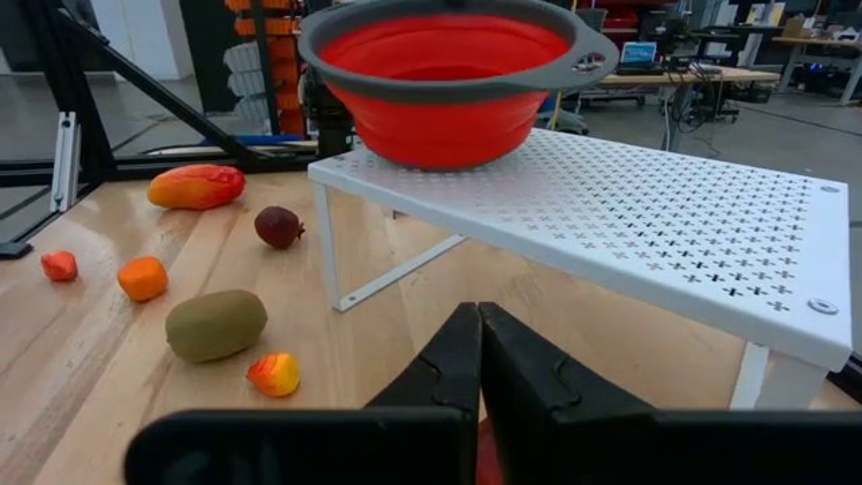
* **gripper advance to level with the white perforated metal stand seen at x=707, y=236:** 116 mm
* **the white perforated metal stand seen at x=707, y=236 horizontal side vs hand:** right
